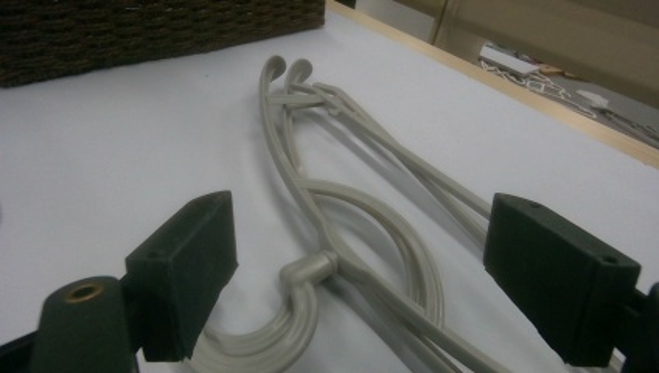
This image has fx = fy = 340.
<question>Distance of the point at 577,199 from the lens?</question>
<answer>0.275 metres</answer>
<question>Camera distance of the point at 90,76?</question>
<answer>0.325 metres</answer>
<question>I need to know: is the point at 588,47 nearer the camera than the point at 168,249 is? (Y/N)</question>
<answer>N</answer>
